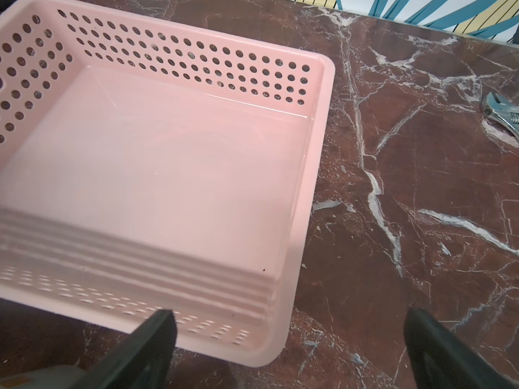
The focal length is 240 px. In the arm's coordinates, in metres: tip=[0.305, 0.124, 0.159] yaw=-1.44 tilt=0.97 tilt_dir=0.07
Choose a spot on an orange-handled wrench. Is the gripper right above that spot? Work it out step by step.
Orange-handled wrench: pixel (501, 111)
Spot straight below the gripper: (282, 323)
Error right in the picture ≈ 0.300 m
Error up in the picture ≈ 0.242 m
Picture right, in the arm's axes = (cos(yaw), sin(yaw)) = (cos(-1.44), sin(-1.44)) = (0.130, -0.991)
Picture up, in the arm's axes = (-sin(yaw), cos(yaw)) = (0.991, 0.130)
Move = error right × picture right + error up × picture up = 0.300 × (0.130, -0.991) + 0.242 × (0.991, 0.130) = (0.279, -0.266) m
New position = tip + move = (0.305, 0.124) + (0.279, -0.266) = (0.584, -0.142) m
Length of the move = √(0.279² + (-0.266)²) = 0.385 m
Lined up (within 0.02 m)? 0.385 ≥ 0.02, so no
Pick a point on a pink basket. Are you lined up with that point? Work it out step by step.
Pink basket: pixel (134, 162)
Spot straight below the gripper: (282, 323)
Error right in the picture ≈ -0.167 m
Error up in the picture ≈ 0.150 m
Picture right, in the arm's axes = (cos(yaw), sin(yaw)) = (cos(-1.44), sin(-1.44)) = (0.130, -0.991)
Picture up, in the arm's axes = (-sin(yaw), cos(yaw)) = (0.991, 0.130)
Move = error right × picture right + error up × picture up = -0.167 × (0.130, -0.991) + 0.150 × (0.991, 0.130) = (0.127, 0.185) m
New position = tip + move = (0.305, 0.124) + (0.127, 0.185) = (0.432, 0.309) m
Length of the move = √(0.127² + 0.185²) = 0.224 m
Lined up (within 0.02 m)? 0.224 ≥ 0.02, so no
